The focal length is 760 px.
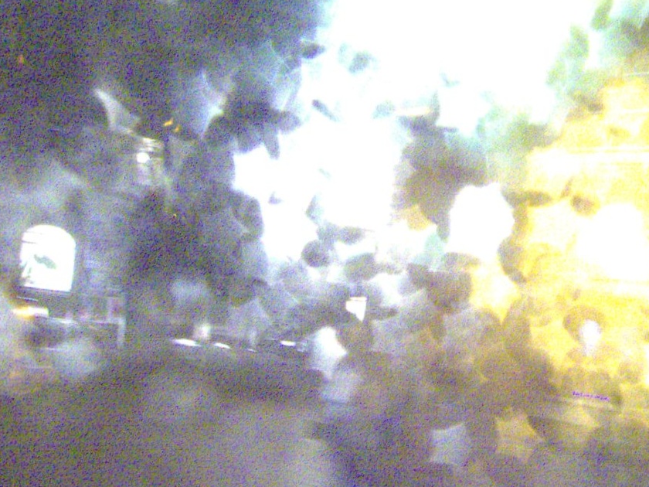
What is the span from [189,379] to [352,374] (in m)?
10.8

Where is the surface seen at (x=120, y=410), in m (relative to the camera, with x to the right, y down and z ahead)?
(-2.36, 1.89, 9.28)

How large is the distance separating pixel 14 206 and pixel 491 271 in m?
27.8

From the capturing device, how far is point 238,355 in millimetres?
14804

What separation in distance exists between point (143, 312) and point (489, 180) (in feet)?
91.9

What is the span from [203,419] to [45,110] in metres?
24.4

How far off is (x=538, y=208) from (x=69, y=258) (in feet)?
94.3

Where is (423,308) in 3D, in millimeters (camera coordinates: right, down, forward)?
(686, 424, 5270)

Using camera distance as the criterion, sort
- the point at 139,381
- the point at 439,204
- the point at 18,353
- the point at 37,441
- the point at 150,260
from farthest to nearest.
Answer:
the point at 150,260 > the point at 139,381 > the point at 18,353 > the point at 37,441 > the point at 439,204

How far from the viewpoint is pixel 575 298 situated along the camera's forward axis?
19.1 feet

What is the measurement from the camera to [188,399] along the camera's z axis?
1090 cm

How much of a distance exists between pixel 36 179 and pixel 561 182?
2765cm

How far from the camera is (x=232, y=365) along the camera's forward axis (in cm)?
1472

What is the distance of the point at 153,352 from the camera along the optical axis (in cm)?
2155

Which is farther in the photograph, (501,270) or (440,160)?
(440,160)

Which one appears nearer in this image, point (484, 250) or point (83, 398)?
point (484, 250)

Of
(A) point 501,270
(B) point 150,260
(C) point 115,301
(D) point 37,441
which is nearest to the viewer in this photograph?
(A) point 501,270

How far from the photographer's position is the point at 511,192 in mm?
5816

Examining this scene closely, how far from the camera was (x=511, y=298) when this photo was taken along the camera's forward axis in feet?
18.7

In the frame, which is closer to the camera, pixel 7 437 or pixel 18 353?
pixel 7 437

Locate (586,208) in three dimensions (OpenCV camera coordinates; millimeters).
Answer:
(2120, -295, 6037)

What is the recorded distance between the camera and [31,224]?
3175 centimetres

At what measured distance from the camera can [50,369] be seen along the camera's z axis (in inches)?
558
